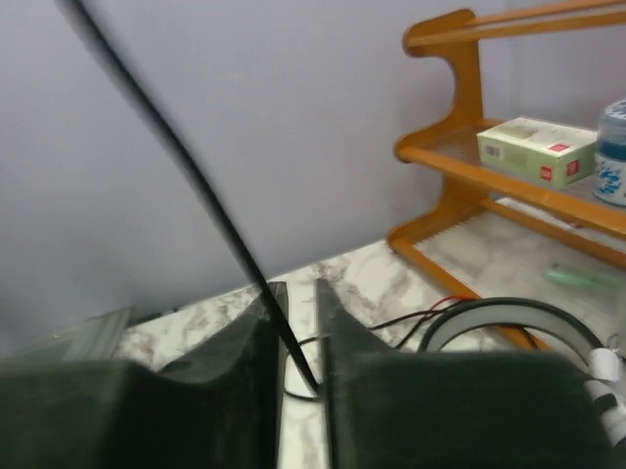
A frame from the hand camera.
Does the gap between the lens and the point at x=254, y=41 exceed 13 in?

Yep.

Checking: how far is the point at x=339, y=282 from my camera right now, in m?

0.586 m.

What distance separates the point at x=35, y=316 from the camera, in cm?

66.8 cm.

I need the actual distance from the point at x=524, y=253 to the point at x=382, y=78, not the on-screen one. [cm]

33.3 cm.

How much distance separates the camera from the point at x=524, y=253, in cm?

51.9 cm.

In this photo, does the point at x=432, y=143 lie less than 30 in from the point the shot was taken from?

Yep.

